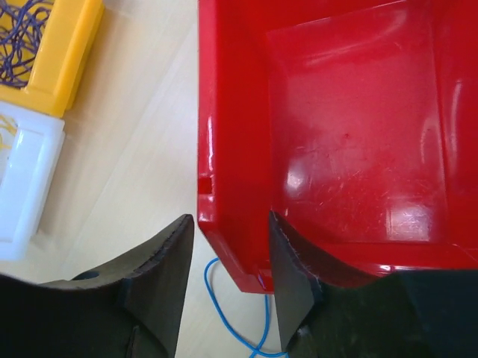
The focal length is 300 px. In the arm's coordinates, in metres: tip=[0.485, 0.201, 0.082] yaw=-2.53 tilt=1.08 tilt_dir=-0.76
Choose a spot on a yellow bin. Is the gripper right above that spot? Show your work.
Yellow bin: at (48, 93)
Going straight down, the gripper lands at: (230, 219)
Error right in the picture ≈ -0.153 m
Error up in the picture ≈ 0.100 m
Picture right, in the arm's axes = (cos(yaw), sin(yaw)) = (cos(-2.53), sin(-2.53)) = (-0.819, -0.574)
Picture up, in the arm's axes = (-sin(yaw), cos(yaw)) = (0.574, -0.819)
Move = error right × picture right + error up × picture up = -0.153 × (-0.819, -0.574) + 0.100 × (0.574, -0.819) = (0.183, 0.006) m
New position = tip + move = (0.485, 0.201) + (0.183, 0.006) = (0.668, 0.207) m
Distance to move = √(0.183² + 0.006²) = 0.183 m
Lined up (within 0.02 m)? 0.183 ≥ 0.02, so no
